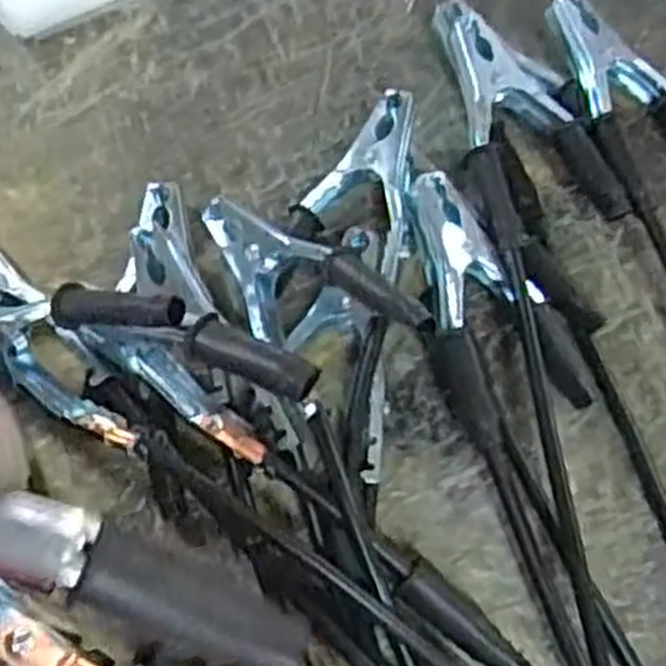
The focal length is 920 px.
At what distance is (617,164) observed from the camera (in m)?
0.518

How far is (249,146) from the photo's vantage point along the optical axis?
1.810 ft

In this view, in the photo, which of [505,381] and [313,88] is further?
[313,88]

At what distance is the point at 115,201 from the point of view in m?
0.535

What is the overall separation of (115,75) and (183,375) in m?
0.217

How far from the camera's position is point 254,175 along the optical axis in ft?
1.785

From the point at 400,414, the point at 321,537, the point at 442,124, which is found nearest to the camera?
the point at 321,537

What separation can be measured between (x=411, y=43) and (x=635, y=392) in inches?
10.05

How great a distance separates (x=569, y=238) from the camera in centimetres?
53.5

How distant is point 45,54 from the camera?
56.5 cm

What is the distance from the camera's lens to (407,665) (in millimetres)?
433

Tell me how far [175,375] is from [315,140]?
0.582 ft

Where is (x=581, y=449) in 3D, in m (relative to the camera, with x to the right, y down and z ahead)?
(0.133, 0.062, 0.495)

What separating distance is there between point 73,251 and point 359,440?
7.75 inches

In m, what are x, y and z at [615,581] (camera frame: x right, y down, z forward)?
(0.143, 0.126, 0.473)

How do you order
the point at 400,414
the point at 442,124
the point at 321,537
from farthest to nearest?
the point at 442,124 > the point at 400,414 > the point at 321,537

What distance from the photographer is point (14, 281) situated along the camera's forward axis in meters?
0.491

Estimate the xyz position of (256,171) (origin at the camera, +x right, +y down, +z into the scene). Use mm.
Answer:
(-46, -96, 546)

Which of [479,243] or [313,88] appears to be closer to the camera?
[479,243]

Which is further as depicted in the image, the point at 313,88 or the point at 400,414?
the point at 313,88

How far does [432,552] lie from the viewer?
0.474 metres

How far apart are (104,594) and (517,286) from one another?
0.322 m

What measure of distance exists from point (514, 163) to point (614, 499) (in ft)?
0.631
